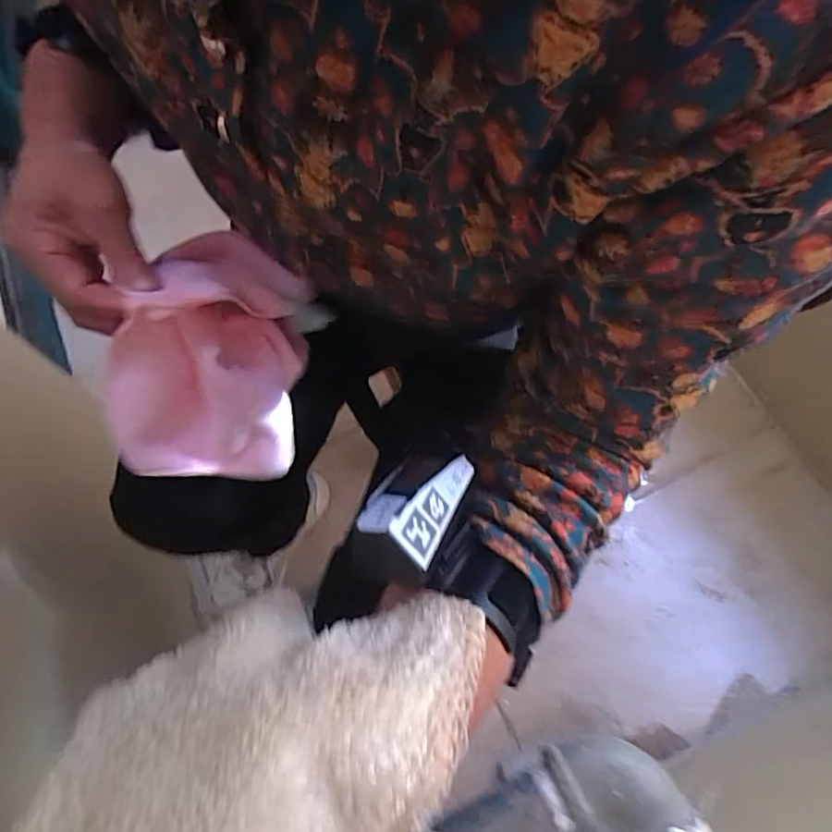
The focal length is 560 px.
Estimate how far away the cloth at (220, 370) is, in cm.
38.5
